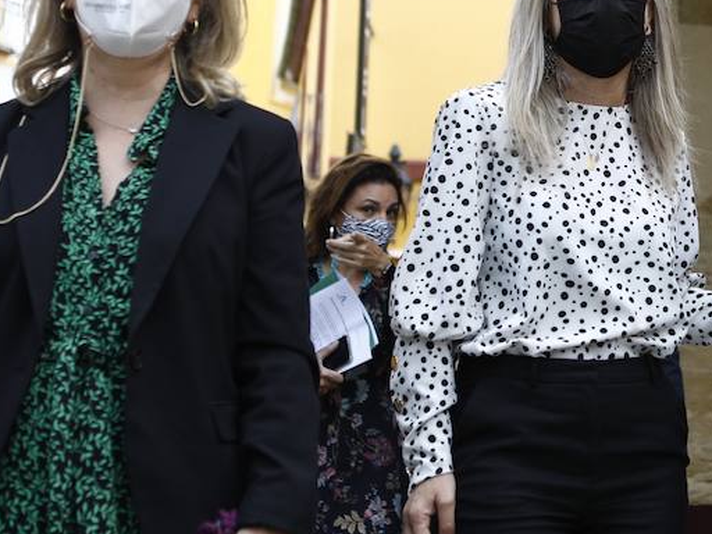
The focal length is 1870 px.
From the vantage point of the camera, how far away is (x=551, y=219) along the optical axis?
10.4 ft

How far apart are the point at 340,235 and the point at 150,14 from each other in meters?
3.49

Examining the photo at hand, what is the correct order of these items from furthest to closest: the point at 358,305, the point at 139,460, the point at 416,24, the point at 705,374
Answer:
the point at 416,24 → the point at 705,374 → the point at 358,305 → the point at 139,460

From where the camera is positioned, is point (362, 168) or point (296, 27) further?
point (296, 27)

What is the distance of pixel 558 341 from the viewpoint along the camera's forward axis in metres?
3.09

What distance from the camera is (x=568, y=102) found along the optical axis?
3.34 metres

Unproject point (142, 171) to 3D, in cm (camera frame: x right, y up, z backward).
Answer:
(-30, 14, -271)

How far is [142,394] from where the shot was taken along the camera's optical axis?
2.56 m

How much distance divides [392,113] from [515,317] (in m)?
22.2

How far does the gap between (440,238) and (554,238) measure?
0.20 meters

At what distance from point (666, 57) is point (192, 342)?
1.23 meters

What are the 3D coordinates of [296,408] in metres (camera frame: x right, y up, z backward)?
(-0.08, -0.19, -2.62)

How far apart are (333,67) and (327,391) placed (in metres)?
21.7

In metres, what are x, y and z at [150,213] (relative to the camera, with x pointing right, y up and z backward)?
(-0.28, 0.08, -2.64)

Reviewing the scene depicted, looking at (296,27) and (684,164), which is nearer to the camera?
(684,164)

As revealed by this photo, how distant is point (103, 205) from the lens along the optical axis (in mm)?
2691

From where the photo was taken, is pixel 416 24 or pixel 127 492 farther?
pixel 416 24

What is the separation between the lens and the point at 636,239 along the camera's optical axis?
320 cm

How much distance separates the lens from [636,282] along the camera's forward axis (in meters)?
3.16

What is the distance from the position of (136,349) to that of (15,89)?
58cm

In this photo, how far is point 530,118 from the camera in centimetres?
322

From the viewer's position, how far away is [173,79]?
2.84 meters

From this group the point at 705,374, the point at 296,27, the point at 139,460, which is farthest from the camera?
the point at 296,27
